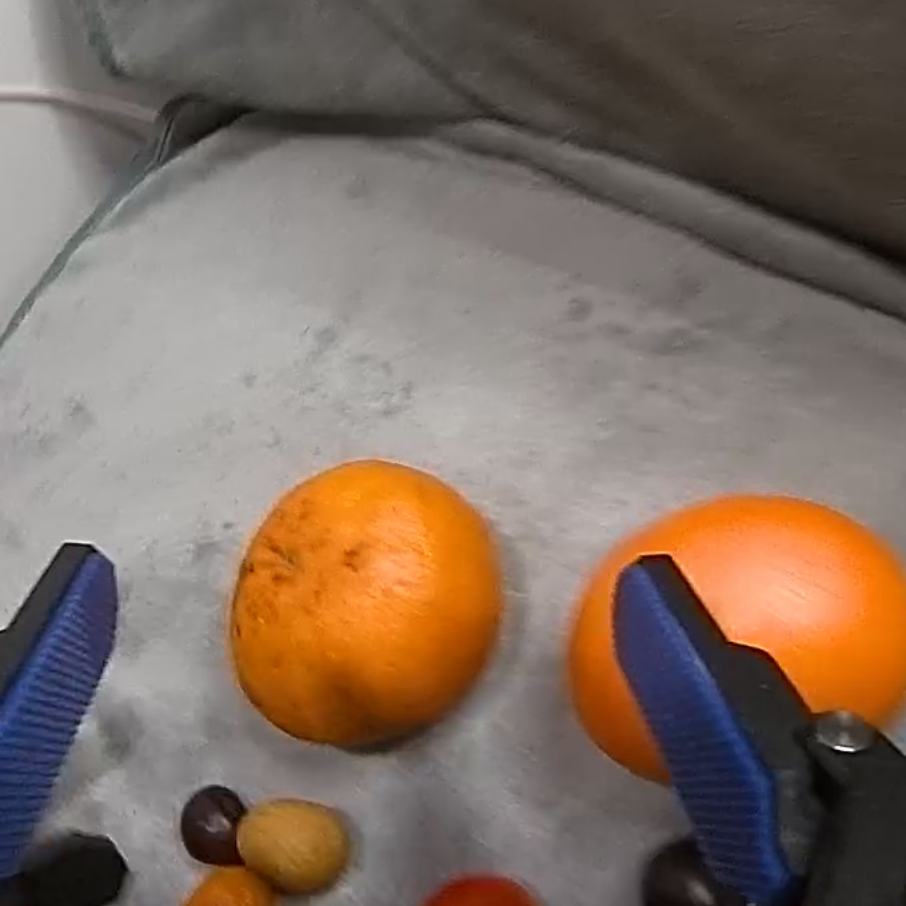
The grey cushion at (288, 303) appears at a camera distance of 30.7 cm.
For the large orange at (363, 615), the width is 6.4 cm.
